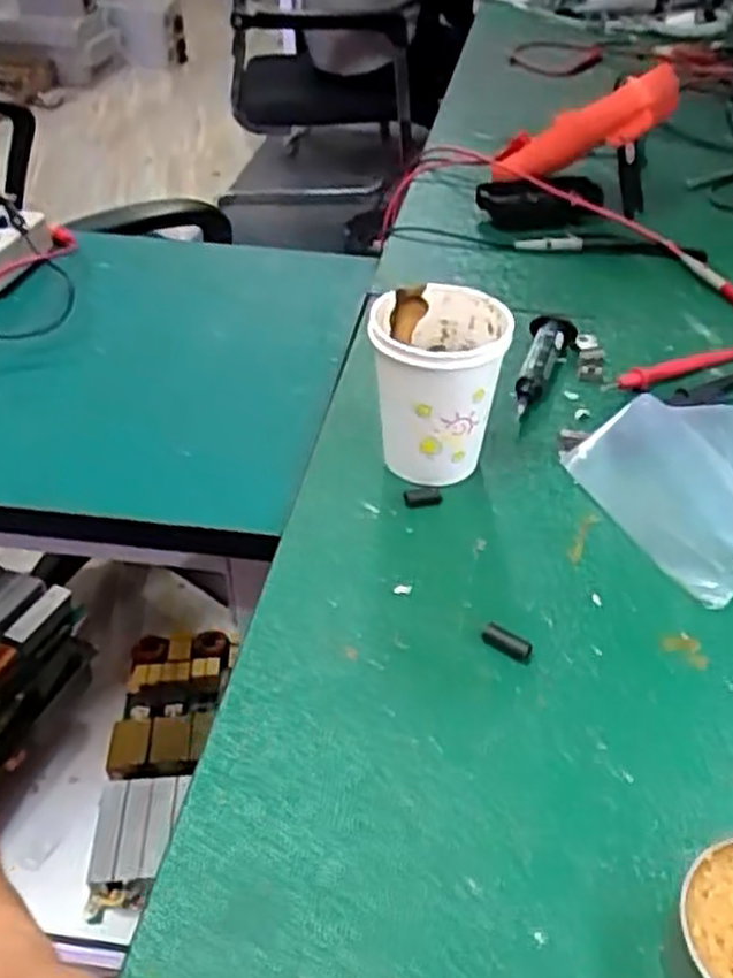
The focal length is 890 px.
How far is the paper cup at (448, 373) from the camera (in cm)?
48.1
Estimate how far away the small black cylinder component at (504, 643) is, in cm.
39.9
